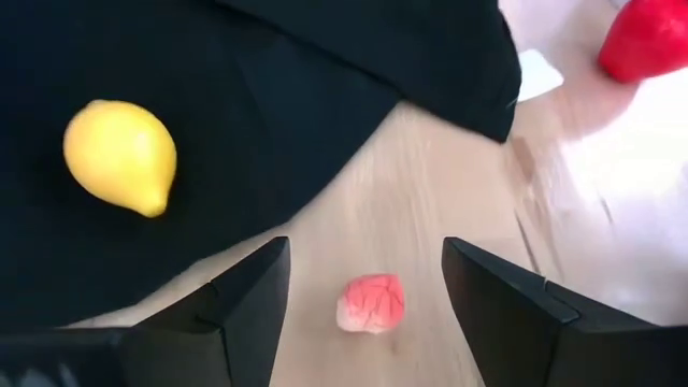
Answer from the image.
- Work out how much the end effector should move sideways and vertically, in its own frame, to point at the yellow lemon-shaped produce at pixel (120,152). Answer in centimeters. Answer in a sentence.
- The in-plane displacement from the gripper axis to the yellow lemon-shaped produce at pixel (120,152) amounts to 10.4 centimeters left and 2.0 centimeters up.
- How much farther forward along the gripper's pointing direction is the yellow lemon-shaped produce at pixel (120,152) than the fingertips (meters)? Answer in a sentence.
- The along-axis distance from the fingertips to the yellow lemon-shaped produce at pixel (120,152) works out to 0.049 meters.
